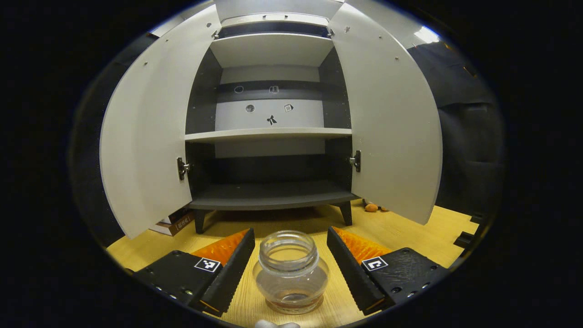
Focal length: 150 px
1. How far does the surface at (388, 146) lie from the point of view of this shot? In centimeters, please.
approx. 24 cm
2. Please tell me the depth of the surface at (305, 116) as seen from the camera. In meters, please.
approx. 0.59 m
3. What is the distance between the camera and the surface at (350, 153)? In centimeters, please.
approx. 38 cm
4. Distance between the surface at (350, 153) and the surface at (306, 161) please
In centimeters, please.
approx. 23 cm
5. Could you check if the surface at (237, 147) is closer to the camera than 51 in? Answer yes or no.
yes
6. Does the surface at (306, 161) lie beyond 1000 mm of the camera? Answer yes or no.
no
